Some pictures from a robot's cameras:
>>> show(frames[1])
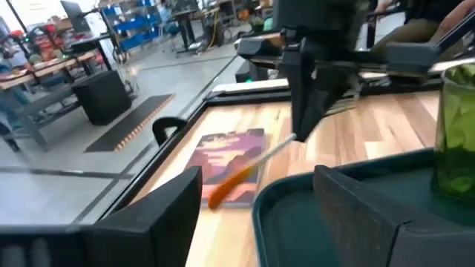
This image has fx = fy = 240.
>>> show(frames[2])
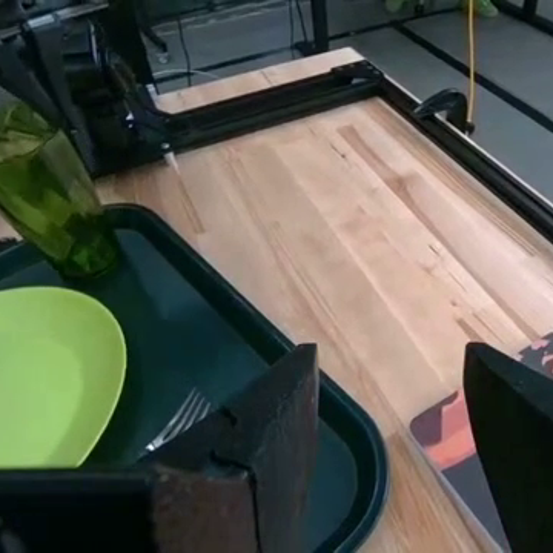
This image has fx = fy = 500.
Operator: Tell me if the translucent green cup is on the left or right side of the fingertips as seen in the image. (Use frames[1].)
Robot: right
